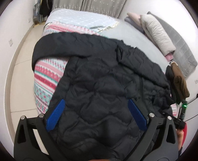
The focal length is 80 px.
[request] How far does the point at <71, 103> lie from the point of view of this shot (centimeters)? Leave out the unit.
[reply] 15.3
[request] Is the patterned red-and-teal blanket seen at <47, 77> further back in the scene than the point at <110, 56>?
[reply] nope
[request] I need to know: is the black quilted jacket seen at <99, 86> over 30 centimeters from the camera?
[reply] nope
[request] Is the gap between the camera and the point at <43, 77> smaller than 13 centimeters?
[reply] nope
